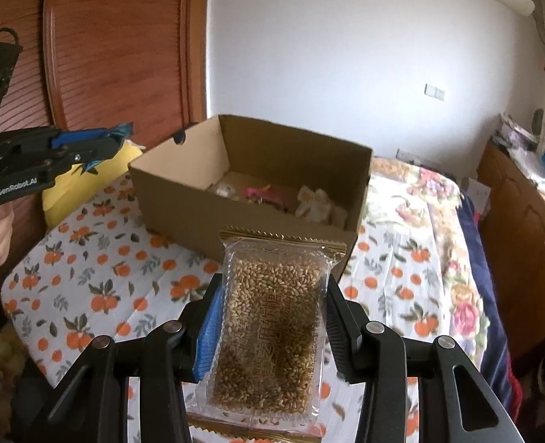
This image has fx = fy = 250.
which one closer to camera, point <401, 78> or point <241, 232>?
point <241, 232>

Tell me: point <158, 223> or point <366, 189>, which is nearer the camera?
point <366, 189>

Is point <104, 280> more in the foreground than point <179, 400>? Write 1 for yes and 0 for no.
0

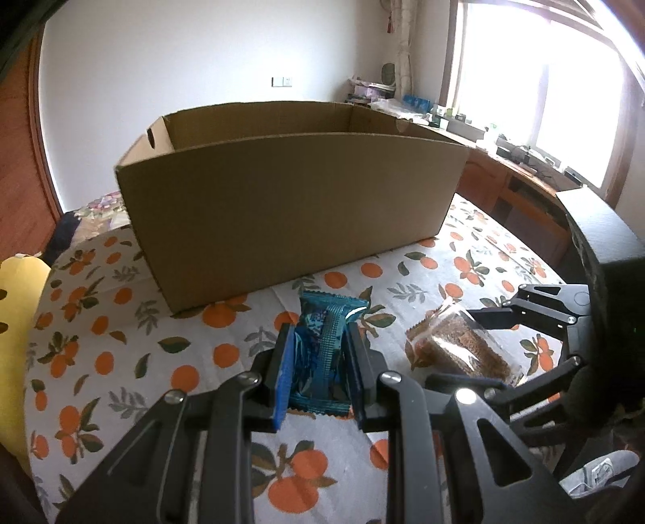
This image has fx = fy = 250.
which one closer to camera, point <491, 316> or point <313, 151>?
point <313, 151>

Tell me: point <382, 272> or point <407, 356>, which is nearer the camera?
point <407, 356>

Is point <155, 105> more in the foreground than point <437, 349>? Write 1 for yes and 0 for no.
0

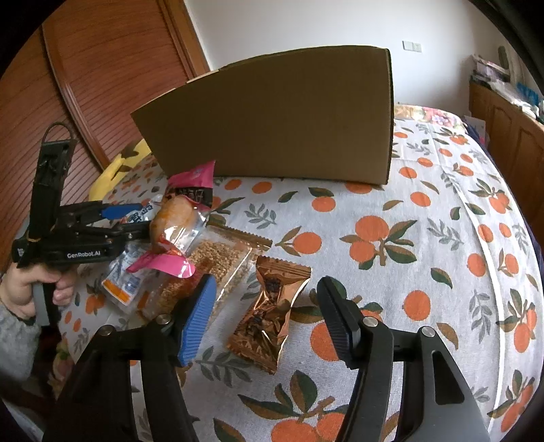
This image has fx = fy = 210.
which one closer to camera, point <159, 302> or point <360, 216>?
point <159, 302>

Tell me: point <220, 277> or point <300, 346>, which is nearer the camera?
point <300, 346>

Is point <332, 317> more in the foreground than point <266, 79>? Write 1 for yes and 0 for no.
1

